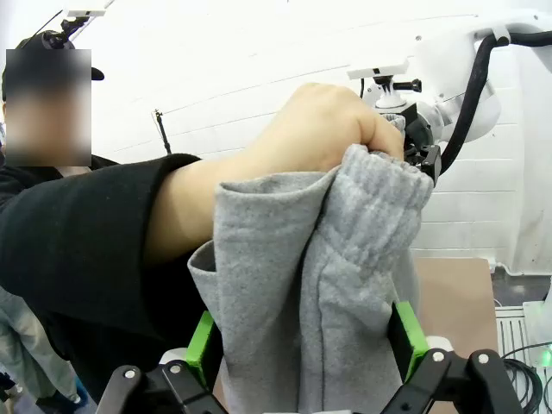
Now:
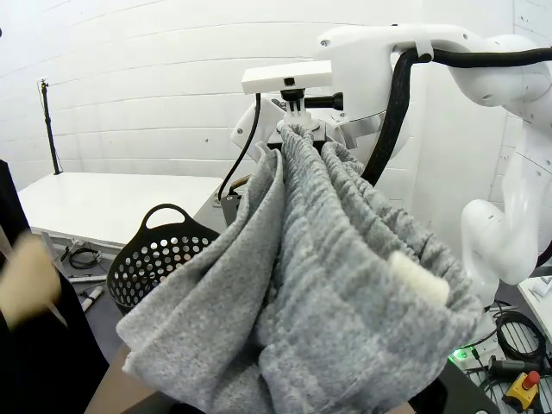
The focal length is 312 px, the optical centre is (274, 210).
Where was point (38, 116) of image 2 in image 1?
[157, 142]
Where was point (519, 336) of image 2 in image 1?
out of view
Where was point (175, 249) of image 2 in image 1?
hidden
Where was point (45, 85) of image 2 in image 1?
[159, 114]
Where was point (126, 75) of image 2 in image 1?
[235, 97]
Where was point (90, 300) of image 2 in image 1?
hidden
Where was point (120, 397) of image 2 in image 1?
hidden
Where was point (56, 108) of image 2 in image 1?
[174, 133]
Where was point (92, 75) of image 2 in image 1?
[203, 100]
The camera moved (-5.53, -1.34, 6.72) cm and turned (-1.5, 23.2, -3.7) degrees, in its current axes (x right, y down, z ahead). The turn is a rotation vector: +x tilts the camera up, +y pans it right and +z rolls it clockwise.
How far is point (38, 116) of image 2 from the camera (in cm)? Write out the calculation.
Match in image 1: (157, 142)
Lens distortion: too large to triangulate
Depth by eye ≈ 175.5 cm
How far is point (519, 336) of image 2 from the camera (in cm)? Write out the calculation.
Match in image 1: out of view, so can't triangulate
Depth by eye ≈ 71.3 cm
